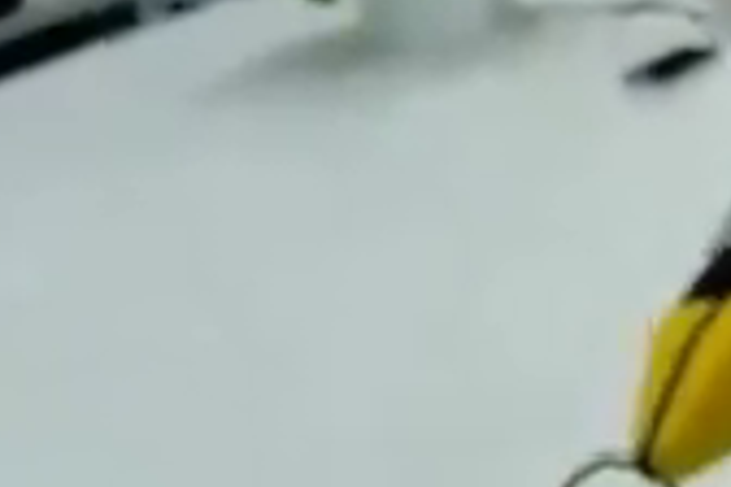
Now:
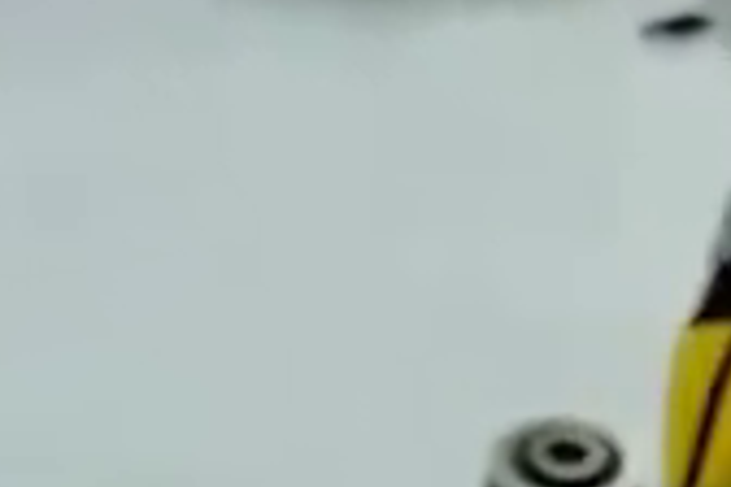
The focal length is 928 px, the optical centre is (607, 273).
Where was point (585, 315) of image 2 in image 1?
[622, 443]
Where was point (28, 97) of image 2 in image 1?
[3, 244]
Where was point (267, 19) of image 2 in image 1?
[237, 120]
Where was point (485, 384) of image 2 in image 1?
out of view
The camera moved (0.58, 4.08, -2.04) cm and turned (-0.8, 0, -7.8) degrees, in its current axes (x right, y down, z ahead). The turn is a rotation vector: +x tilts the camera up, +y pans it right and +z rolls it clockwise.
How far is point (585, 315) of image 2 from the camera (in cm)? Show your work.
In image 1: (622, 443)
Lens distortion: small
With the camera's turn undone = (622, 443) rotated by (0.8, 0, 7.8) degrees = (600, 430)
Disparity in y = 430 - 315 = 115 px
Pixels from centre = 430 - 273 = 157 px
Depth = (focal length × move down - pixels from centre × move ahead) / disparity = (928 × 4.08 - 157 × (-2.04)) / 115 = (3786.24 - (-320.28)) / 115 = 4106.52 / 115 = 35.7 cm
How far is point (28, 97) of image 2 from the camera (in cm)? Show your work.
In image 1: (3, 244)
Lens distortion: too large to triangulate
Depth by eye ≈ 54.4 cm
